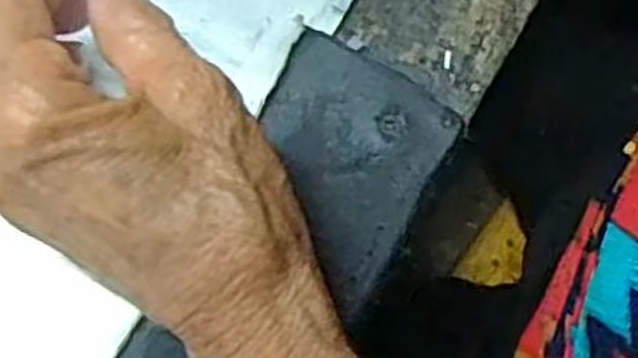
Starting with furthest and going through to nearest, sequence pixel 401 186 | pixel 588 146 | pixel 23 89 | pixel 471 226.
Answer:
pixel 471 226, pixel 588 146, pixel 401 186, pixel 23 89

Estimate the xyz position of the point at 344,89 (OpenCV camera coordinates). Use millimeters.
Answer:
(8, -27, 269)

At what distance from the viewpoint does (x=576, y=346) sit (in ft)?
1.00

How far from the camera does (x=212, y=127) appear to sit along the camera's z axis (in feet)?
0.68

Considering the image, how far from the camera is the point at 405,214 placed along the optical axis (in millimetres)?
263

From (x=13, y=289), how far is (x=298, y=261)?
3.66 inches

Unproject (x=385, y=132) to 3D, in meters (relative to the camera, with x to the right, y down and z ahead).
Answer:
(0.020, -0.014, 0.267)

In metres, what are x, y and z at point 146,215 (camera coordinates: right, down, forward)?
(-0.038, 0.008, 0.197)

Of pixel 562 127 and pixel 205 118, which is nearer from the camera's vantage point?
pixel 205 118

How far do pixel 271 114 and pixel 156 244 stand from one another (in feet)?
0.25

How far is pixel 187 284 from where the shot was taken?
20.0 cm

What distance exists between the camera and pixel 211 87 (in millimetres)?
212

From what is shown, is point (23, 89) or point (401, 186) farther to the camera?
point (401, 186)

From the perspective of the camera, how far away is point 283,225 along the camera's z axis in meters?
0.21

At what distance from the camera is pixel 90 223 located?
198 mm

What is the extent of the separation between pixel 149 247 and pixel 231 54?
9.6 cm

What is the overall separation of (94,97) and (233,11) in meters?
0.09

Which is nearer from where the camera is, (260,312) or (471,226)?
(260,312)

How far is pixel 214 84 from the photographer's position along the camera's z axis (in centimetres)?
21.3

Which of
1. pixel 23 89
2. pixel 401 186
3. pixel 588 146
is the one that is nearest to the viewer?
pixel 23 89

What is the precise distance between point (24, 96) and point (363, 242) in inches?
4.26

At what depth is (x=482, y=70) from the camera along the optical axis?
0.936 feet
